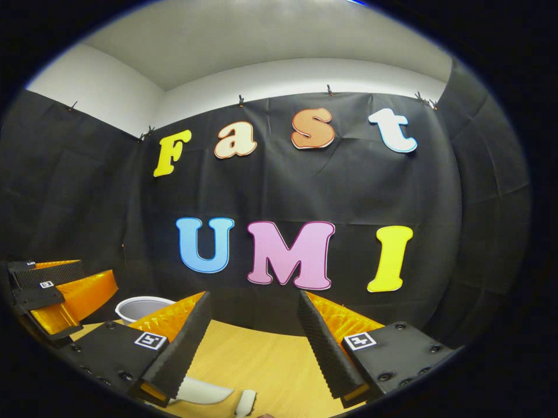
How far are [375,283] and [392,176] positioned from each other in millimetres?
464

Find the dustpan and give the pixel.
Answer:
[200,393]

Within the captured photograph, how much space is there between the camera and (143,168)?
88.9cm

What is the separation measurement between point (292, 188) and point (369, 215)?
0.308 m

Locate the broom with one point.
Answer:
[245,403]

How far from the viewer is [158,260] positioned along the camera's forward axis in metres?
0.785

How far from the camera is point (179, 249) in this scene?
2.531 feet

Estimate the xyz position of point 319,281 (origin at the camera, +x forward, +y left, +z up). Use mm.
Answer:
(640, -161, -306)

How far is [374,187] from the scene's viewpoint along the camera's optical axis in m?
0.634

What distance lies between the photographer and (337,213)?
25.63 inches

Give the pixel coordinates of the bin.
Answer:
(142, 307)

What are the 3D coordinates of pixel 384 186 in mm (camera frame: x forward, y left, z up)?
(630, -407, 100)

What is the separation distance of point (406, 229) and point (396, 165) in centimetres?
27.9

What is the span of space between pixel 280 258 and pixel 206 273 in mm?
352

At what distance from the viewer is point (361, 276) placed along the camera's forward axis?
0.612 meters

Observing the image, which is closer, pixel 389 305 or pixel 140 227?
pixel 389 305

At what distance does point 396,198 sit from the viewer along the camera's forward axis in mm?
616

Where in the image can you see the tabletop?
[252, 360]

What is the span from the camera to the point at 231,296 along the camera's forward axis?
0.709m
